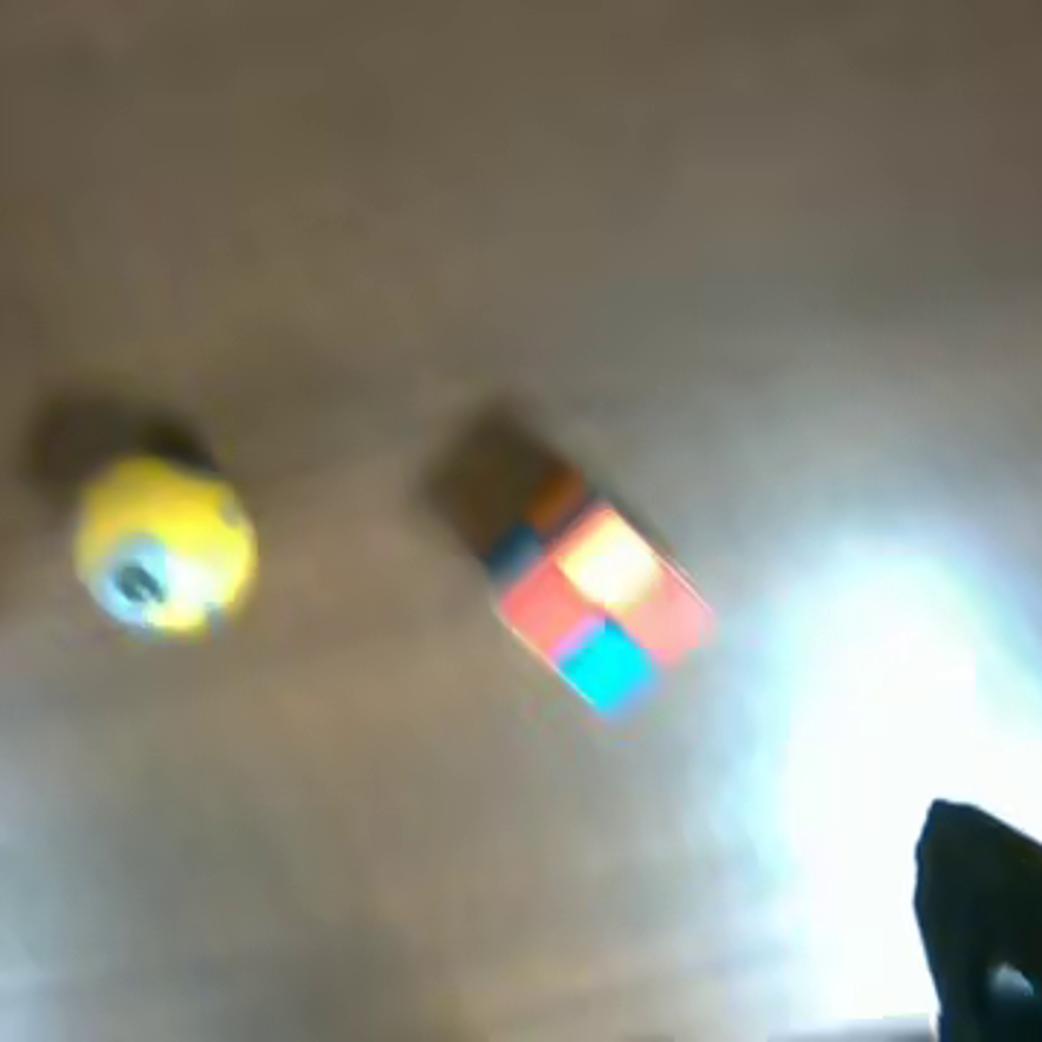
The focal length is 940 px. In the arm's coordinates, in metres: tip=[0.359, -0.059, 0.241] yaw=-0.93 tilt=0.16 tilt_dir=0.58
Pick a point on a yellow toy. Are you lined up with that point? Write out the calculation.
Yellow toy: at (166, 545)
Spot straight below the gripper: (409, 429)
Gap right in the image ≈ -0.075 m
Gap up in the image ≈ -0.027 m
Image right, in the arm's axes = (cos(yaw), sin(yaw)) = (cos(-0.93), sin(-0.93)) = (0.598, -0.802)
Image up, in the arm's axes = (-sin(yaw), cos(yaw)) = (0.802, 0.598)
Move = gap right · image right + gap up · image up = -0.075 · (0.598, -0.802) + (-0.027) · (0.802, 0.598) = (-0.067, 0.044) m
Goal = tip + move = (0.359, -0.059) + (-0.067, 0.044) = (0.292, -0.015) m
Distance to move = √((-0.067)² + 0.044²) = 0.080 m
Lined up (within 0.02 m)? 0.080 ≥ 0.02, so no
